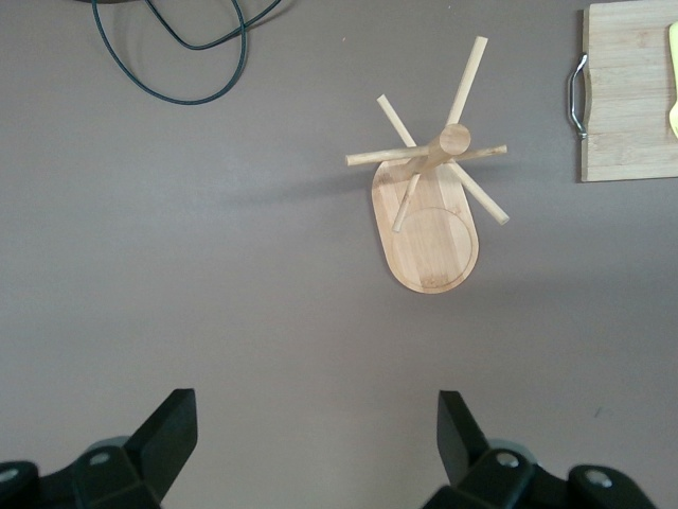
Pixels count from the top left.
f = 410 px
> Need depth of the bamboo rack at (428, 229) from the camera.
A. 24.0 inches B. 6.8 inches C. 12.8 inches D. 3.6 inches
A
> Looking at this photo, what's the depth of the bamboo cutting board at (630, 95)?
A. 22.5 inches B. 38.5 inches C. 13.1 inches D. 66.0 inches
A
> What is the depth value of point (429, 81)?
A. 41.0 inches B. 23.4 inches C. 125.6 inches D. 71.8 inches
B
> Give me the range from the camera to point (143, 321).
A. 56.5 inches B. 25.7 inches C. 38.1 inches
B
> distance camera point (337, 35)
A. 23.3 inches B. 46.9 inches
A
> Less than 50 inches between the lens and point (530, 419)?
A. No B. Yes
B
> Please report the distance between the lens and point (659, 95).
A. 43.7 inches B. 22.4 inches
B
